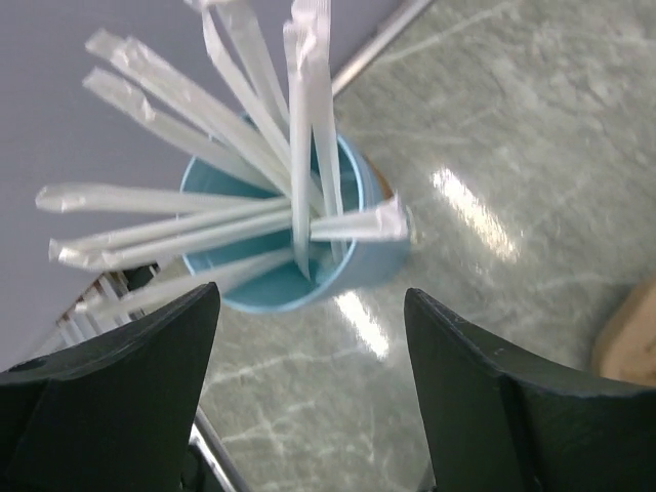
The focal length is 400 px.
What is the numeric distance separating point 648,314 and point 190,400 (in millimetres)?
244

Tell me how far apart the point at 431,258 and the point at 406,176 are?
71 millimetres

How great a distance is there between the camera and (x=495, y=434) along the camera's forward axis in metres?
0.070

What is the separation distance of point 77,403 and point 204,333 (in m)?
0.067

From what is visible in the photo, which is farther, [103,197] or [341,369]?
[341,369]

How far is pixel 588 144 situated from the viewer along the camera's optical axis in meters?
0.291

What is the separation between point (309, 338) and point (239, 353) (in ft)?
0.240

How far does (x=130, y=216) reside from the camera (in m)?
0.377

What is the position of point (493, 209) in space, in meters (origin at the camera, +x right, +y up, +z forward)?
(0.130, 0.030, 0.311)

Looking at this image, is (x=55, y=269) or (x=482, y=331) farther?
(x=55, y=269)

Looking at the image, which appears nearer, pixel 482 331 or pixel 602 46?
pixel 482 331

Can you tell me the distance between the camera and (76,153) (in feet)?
0.924

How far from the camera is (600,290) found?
11.25 inches

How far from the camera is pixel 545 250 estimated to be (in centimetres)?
29.8

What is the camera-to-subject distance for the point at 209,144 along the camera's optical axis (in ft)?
0.664

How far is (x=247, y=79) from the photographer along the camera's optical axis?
180mm

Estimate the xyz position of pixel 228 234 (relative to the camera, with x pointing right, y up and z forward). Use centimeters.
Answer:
(-5.5, 0.8, 22.6)

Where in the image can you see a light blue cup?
(374, 260)
